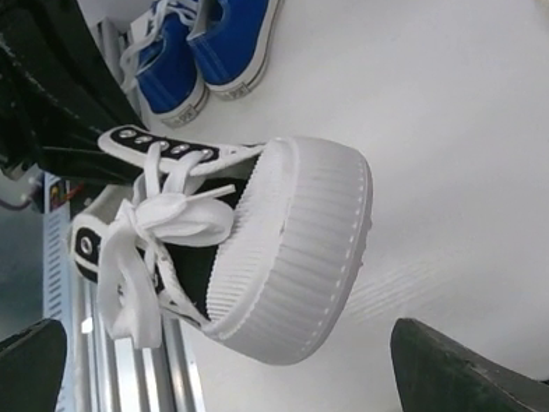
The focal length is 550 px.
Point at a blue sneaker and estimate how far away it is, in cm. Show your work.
Position in the image: (229, 41)
Edge pixels: (203, 1), (273, 24)
Span in pixels = sqrt((273 - 203)^2 + (24 - 1)^2) = 74 px
Physical span ≈ 7.9 cm
Distance from the camera = focal length * physical span / span in pixels = 550 * 7.9 / 74 = 58.7 cm
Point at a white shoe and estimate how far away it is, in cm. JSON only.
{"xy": [235, 238], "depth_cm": 20.0}
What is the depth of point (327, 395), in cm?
38.2
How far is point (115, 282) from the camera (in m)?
0.23
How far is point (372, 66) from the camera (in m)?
0.51
